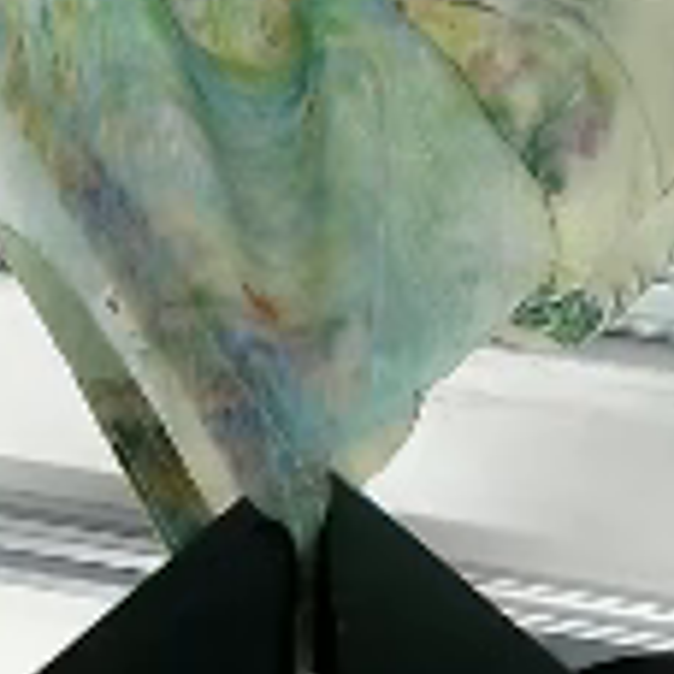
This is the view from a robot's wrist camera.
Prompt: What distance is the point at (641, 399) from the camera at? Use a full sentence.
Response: The distance from the camera to the point at (641, 399) comes out to 14.9 inches.

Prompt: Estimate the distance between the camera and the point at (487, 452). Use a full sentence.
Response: Relative to the camera, the point at (487, 452) sits at a depth of 15.4 inches.

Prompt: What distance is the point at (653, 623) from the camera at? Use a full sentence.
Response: The point at (653, 623) is at a depth of 16.1 inches.

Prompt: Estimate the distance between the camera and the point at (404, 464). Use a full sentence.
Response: The z-distance from the camera to the point at (404, 464) is 15.6 inches.

